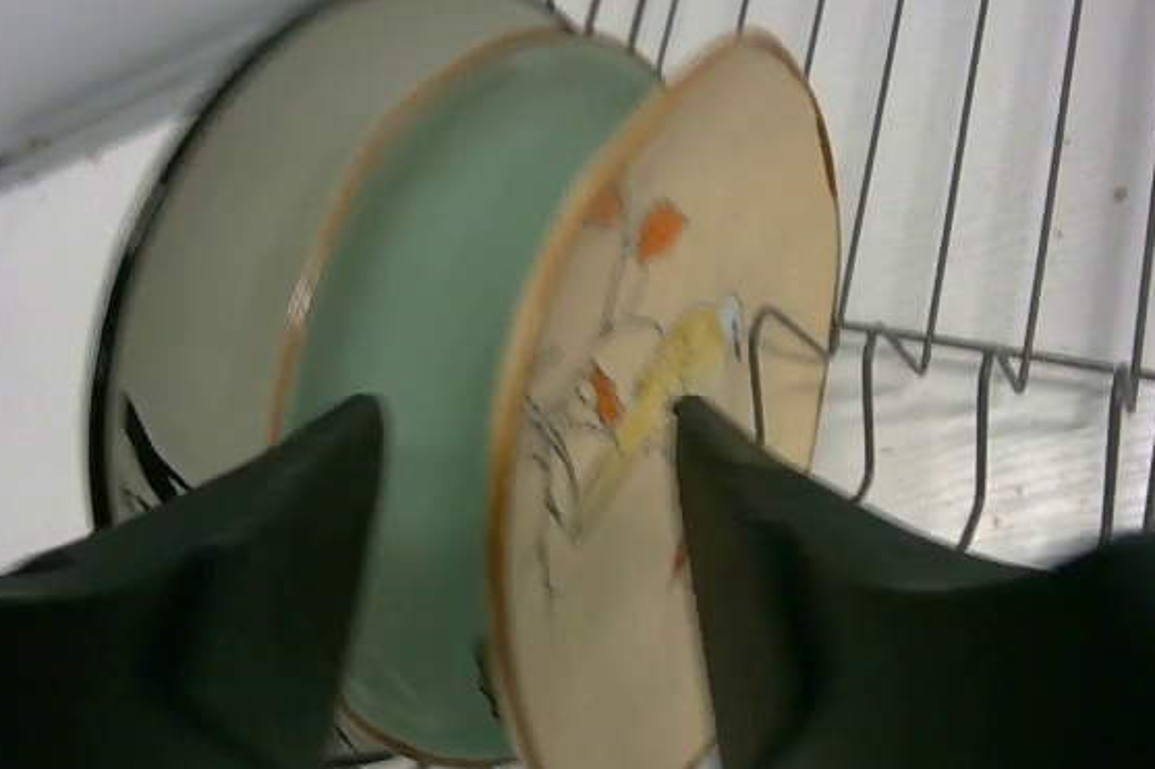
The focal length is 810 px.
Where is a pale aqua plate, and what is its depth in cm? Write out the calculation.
Position in the image: (473, 162)
Opposite edges: (365, 728), (518, 36)
Span in the image = √((518 − 365)² + (728 − 36)²) = 709 px
Physical span ≈ 15.6 cm
Distance = focal length × physical span / span in the image = 810 × 15.6 / 709 = 17.8 cm
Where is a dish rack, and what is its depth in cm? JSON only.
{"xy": [994, 27], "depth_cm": 31.5}
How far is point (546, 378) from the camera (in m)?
0.162
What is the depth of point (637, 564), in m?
0.207
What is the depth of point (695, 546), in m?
0.121
